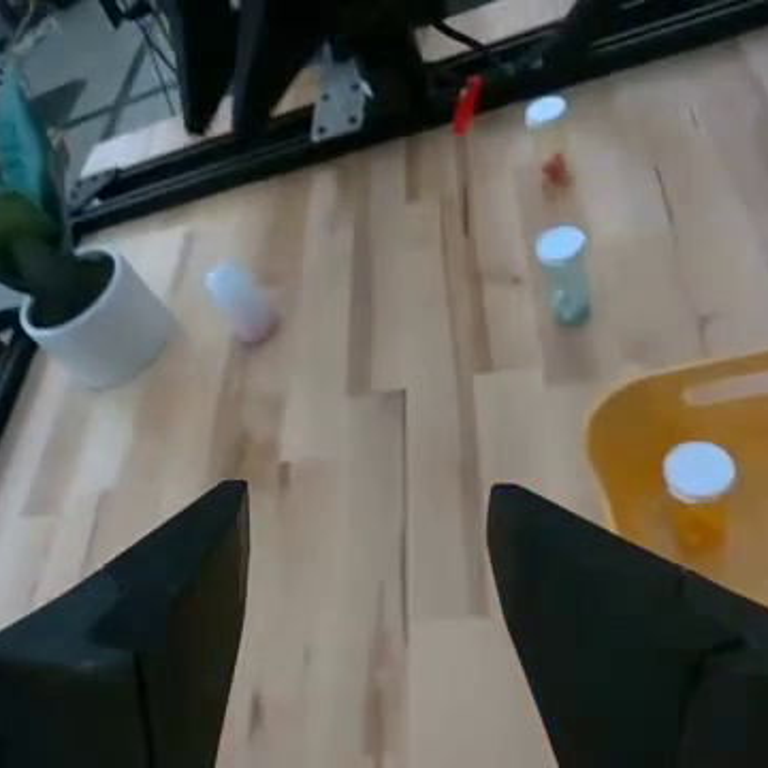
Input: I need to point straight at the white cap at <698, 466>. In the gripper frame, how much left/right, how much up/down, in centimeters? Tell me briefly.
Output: Shift 15.3 cm to the right and 7.3 cm down.
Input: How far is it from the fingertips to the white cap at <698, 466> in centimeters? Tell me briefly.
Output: Approximately 23.5 cm.
